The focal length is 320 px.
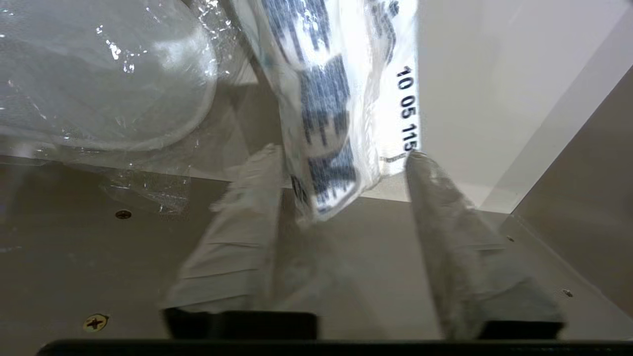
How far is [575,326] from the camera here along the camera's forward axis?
23.6cm

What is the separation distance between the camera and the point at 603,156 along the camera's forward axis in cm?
29.1

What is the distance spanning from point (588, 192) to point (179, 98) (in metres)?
0.365

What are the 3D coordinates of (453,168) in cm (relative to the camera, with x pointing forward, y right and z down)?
(27.9, 12.2, -0.9)

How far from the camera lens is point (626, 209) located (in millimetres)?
273

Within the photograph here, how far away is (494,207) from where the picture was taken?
0.334 meters

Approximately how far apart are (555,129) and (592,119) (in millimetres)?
46

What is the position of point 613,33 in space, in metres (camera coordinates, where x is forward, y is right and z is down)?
(0.244, 0.234, -0.114)

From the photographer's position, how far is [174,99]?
0.514ft

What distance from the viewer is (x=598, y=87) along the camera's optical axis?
0.905 feet

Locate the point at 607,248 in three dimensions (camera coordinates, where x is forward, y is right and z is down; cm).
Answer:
(28.1, 26.5, 6.4)

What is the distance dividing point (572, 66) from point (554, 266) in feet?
0.601

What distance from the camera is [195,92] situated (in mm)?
158

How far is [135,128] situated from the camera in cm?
15.5

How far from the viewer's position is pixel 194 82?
0.155 metres
